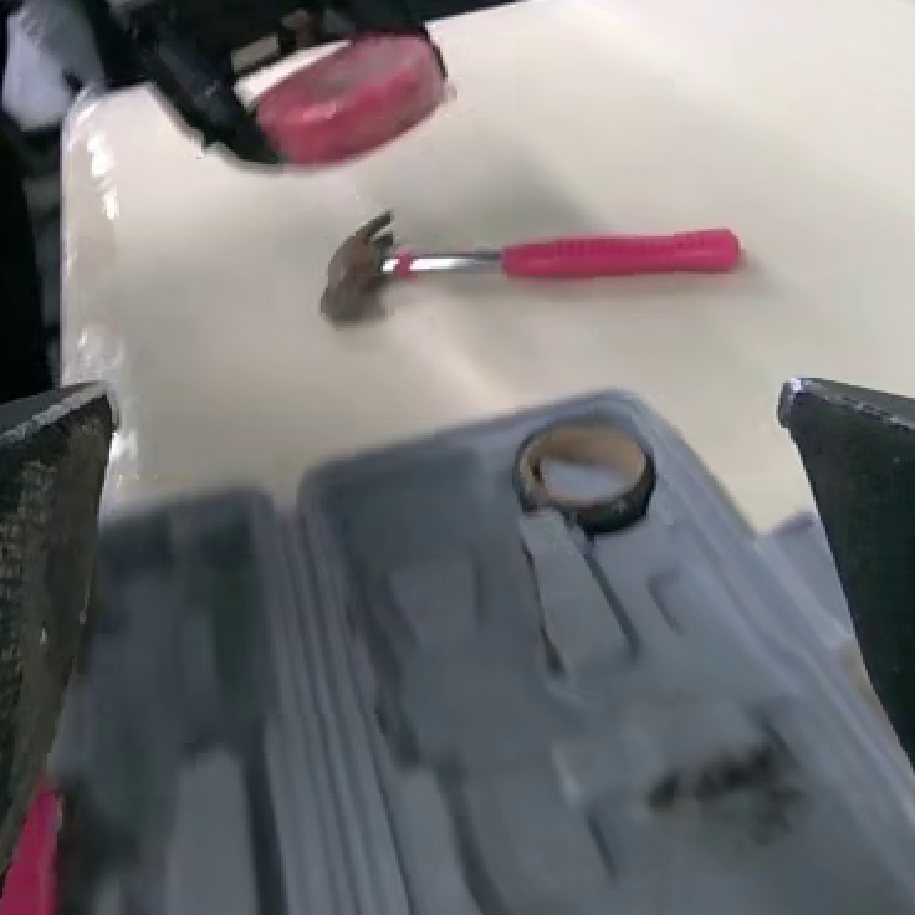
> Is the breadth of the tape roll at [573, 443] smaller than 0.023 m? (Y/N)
N.
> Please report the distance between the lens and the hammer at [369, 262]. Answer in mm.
443 mm.
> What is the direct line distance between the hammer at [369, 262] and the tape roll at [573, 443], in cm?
16 cm.
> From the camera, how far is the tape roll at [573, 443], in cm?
32 cm.
